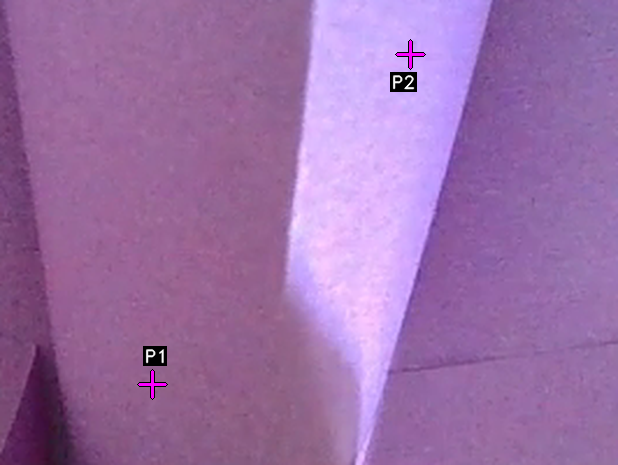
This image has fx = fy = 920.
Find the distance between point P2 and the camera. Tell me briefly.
3.2 inches, roughly.
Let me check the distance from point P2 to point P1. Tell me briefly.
Best guess: 1.4 inches.
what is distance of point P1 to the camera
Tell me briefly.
Approximately 3.0 inches.
